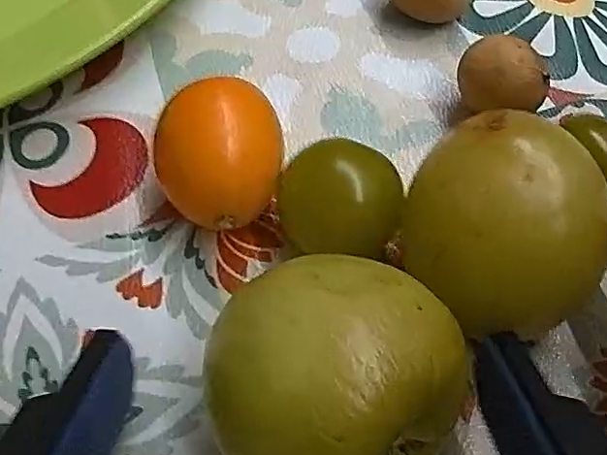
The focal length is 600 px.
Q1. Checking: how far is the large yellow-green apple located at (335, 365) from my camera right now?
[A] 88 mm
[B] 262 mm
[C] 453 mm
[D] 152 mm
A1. [A]

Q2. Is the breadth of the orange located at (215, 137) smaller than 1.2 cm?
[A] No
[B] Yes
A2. [A]

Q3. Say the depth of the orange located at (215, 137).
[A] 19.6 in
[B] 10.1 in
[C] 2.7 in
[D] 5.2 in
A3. [D]

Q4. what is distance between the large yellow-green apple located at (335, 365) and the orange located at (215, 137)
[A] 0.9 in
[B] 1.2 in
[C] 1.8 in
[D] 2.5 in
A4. [D]

